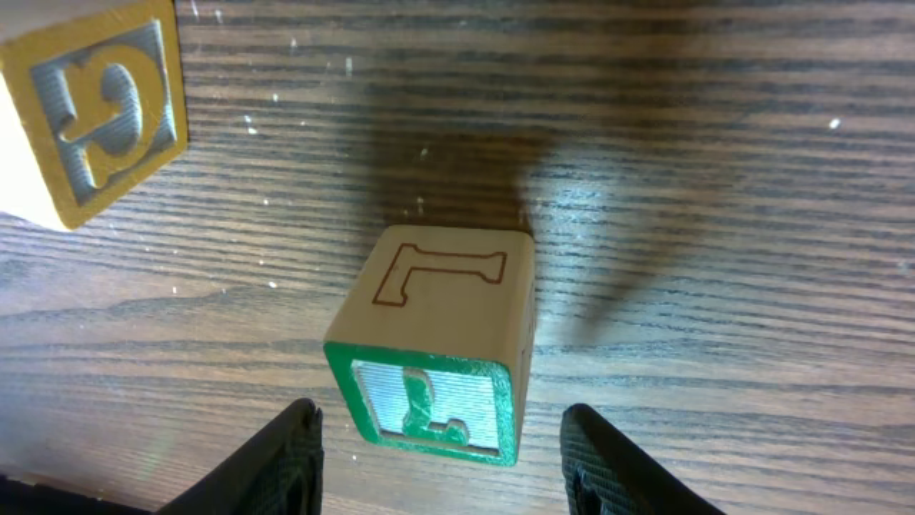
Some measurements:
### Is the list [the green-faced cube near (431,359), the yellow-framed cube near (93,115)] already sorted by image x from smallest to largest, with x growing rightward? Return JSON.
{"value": "no"}

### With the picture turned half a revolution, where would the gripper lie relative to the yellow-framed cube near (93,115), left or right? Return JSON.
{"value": "left"}

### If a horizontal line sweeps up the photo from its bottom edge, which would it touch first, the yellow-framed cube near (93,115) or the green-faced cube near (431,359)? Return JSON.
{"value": "the green-faced cube"}

